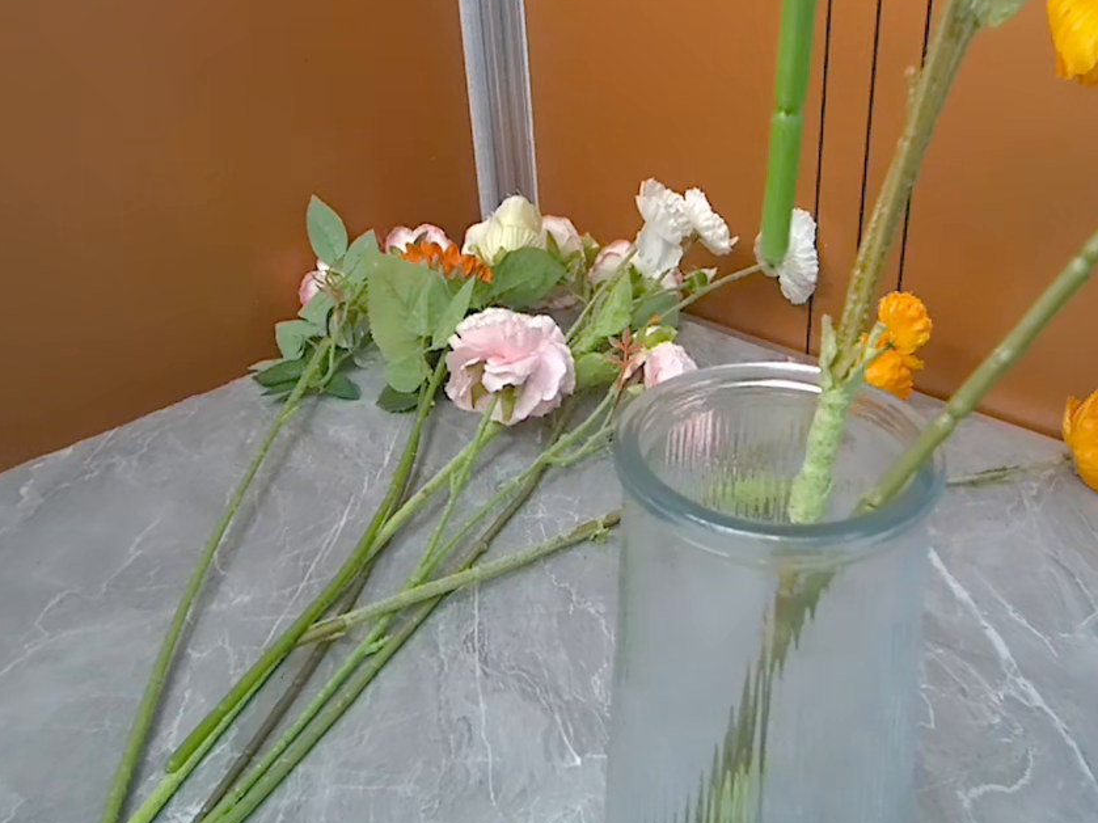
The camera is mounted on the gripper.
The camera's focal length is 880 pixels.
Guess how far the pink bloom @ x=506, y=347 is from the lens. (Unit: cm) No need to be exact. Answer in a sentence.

The distance between the lens and the pink bloom @ x=506, y=347 is 54 centimetres.

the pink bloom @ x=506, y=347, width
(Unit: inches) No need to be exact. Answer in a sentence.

A gripper closing on the pink bloom @ x=506, y=347 needs an opening of about 3 inches.

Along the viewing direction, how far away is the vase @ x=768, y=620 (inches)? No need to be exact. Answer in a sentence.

In this image, the depth of the vase @ x=768, y=620 is roughly 6 inches.

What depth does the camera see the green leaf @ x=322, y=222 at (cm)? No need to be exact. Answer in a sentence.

The depth of the green leaf @ x=322, y=222 is 73 centimetres.

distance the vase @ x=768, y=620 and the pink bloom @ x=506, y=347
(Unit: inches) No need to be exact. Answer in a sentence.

The vase @ x=768, y=620 and the pink bloom @ x=506, y=347 are 15 inches apart.

